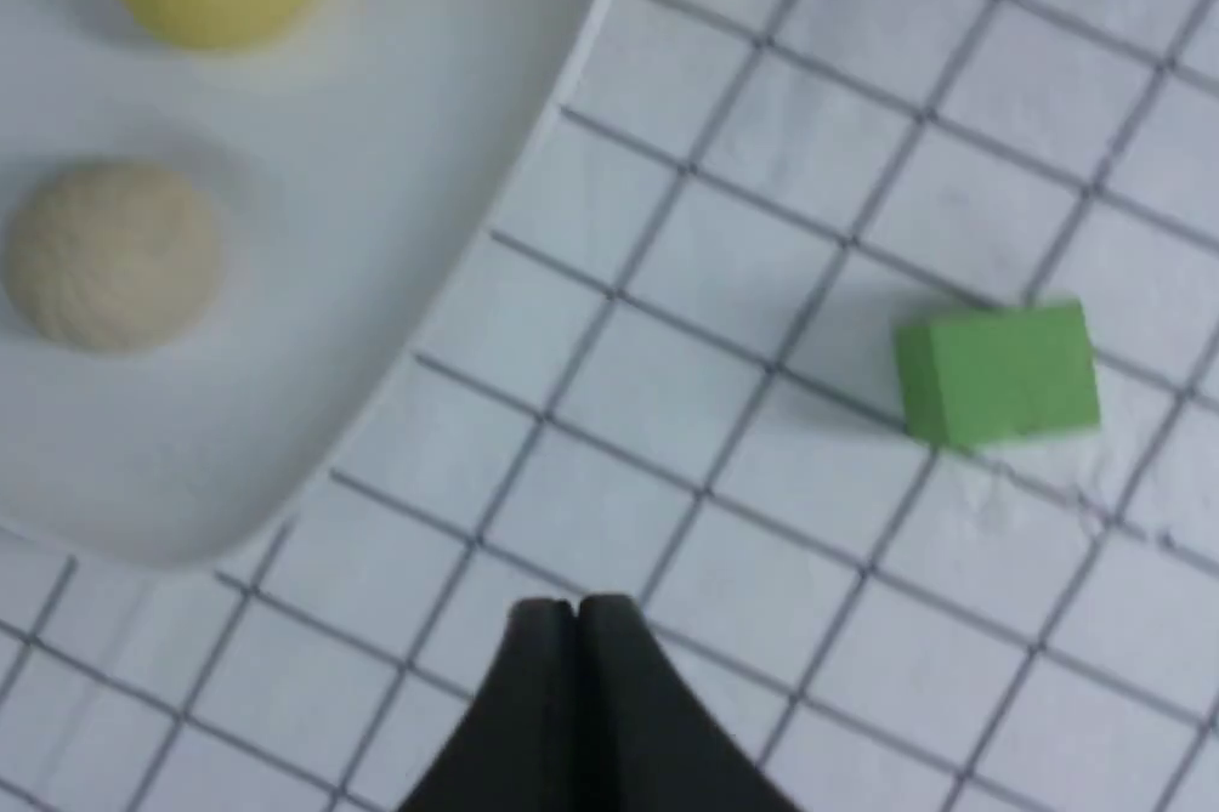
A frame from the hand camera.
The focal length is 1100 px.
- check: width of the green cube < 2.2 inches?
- yes
